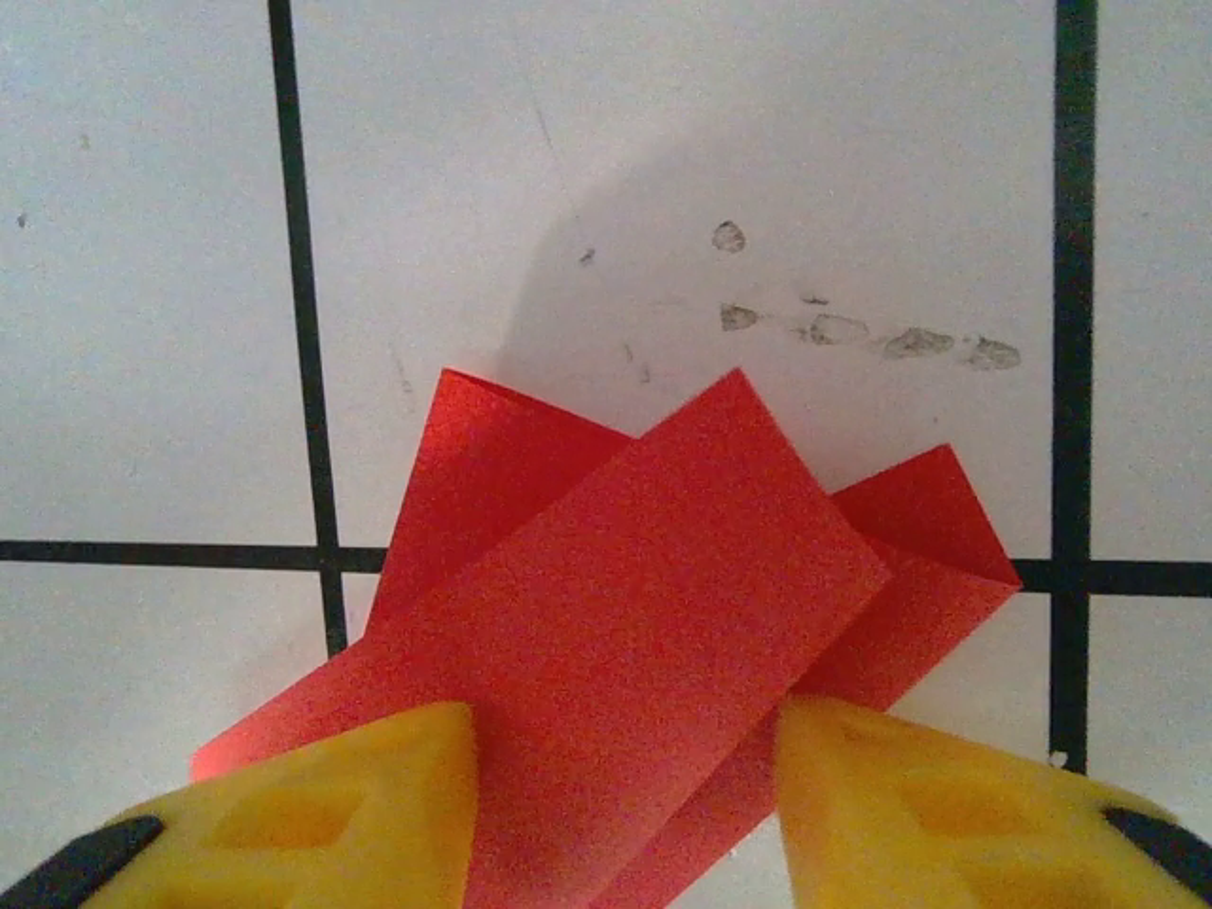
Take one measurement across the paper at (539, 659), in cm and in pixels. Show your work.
Real span ≈ 3.8 cm
Endpoints: (464, 569), (670, 817)
Span in the image = sqrt((670 - 464)^2 + (817 - 569)^2) = 322 px
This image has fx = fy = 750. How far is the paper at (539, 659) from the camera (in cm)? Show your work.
Depth = focal length * real span / span in the image = 750 * 3.8 / 322 = 8.9 cm
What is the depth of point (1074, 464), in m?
0.083
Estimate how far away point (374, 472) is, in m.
0.110
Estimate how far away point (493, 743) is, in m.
0.091
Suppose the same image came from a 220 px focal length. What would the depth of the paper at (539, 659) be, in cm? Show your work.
Depth = focal length * real span / span in the image = 220 * 3.8 / 322 = 2.6 cm
